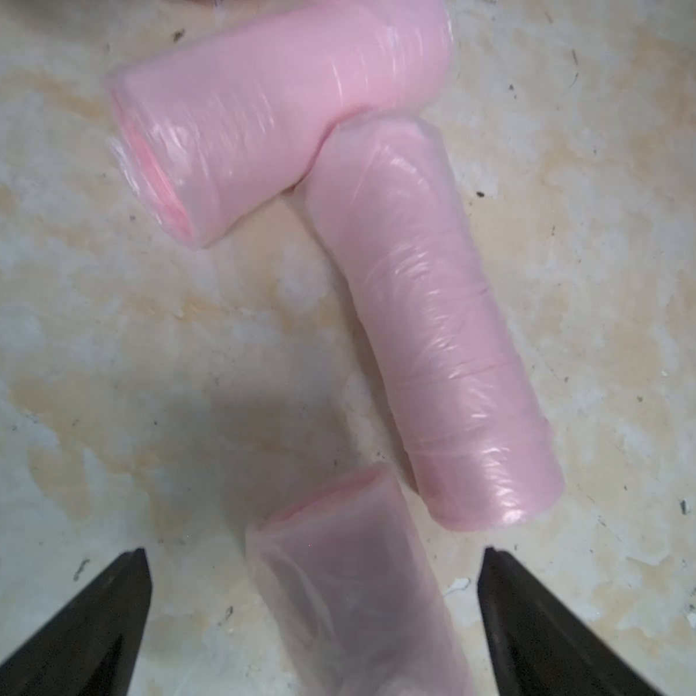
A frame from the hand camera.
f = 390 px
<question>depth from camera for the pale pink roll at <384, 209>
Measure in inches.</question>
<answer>5.4 in</answer>
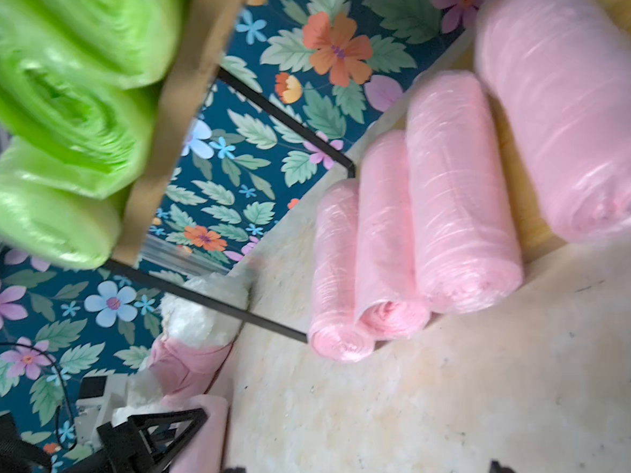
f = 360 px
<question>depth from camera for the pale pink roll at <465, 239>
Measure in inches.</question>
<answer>6.3 in</answer>
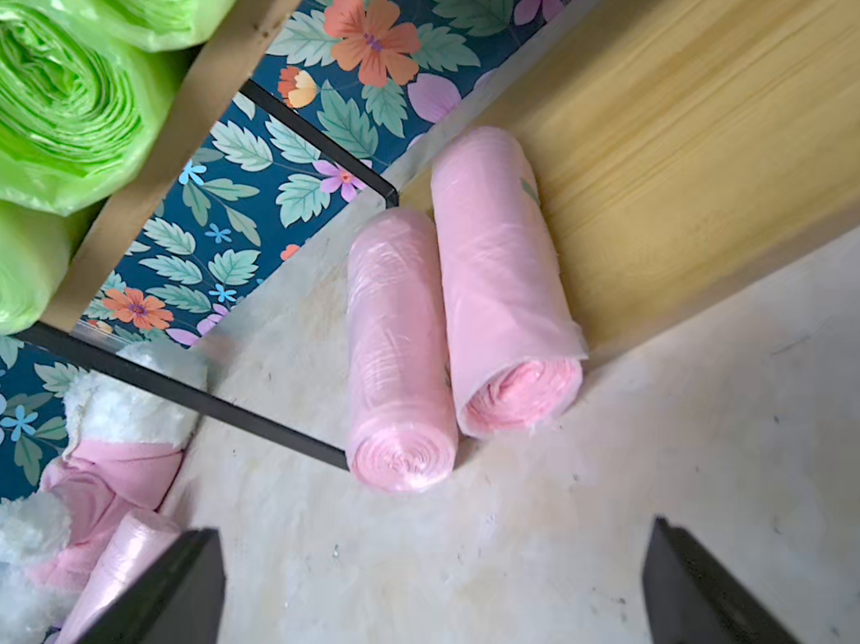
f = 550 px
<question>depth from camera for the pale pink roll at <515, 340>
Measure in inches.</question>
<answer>7.4 in</answer>
